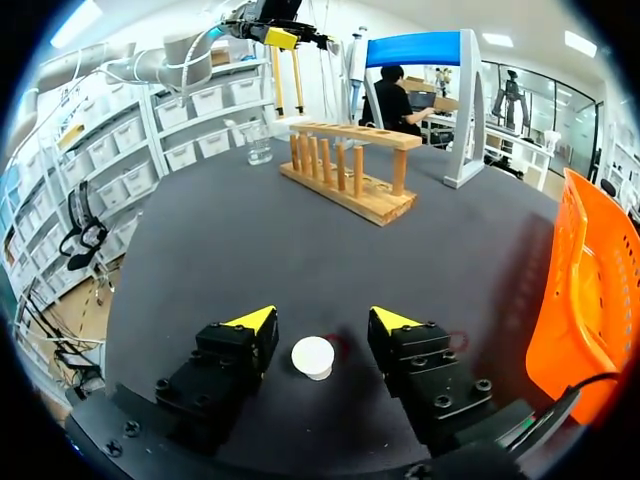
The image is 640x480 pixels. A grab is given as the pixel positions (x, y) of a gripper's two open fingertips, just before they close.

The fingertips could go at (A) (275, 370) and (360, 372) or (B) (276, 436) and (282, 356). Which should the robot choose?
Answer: A

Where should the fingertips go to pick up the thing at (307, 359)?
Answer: [[283, 379], [351, 351]]

